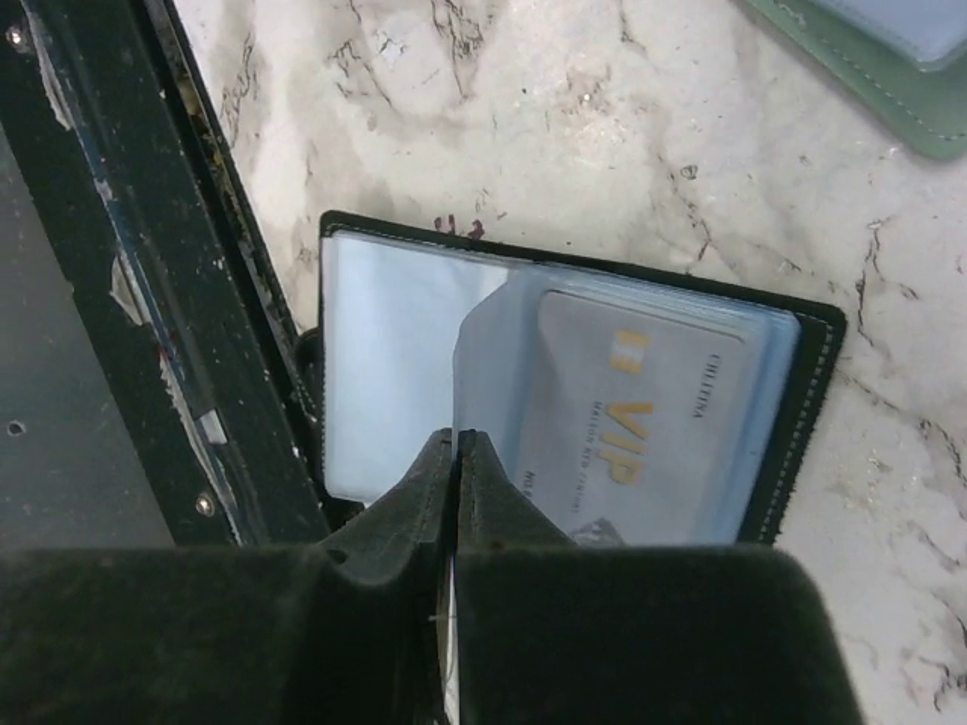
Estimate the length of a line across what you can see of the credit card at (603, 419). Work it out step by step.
Physical span ≈ 5.8 cm
Edge pixels: (524, 406), (736, 442)
Span in pixels = √((736 − 524)² + (442 − 406)²) = 215 px
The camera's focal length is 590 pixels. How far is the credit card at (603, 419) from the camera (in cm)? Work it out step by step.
Distance = focal length × physical span ÷ span in pixels = 590 × 5.8 ÷ 215 = 15.9 cm
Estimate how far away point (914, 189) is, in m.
0.13
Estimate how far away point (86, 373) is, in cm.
32.7
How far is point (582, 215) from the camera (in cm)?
17.2
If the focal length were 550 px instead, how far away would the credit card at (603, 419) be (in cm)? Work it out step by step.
Distance = focal length × physical span ÷ span in pixels = 550 × 5.8 ÷ 215 = 14.8 cm
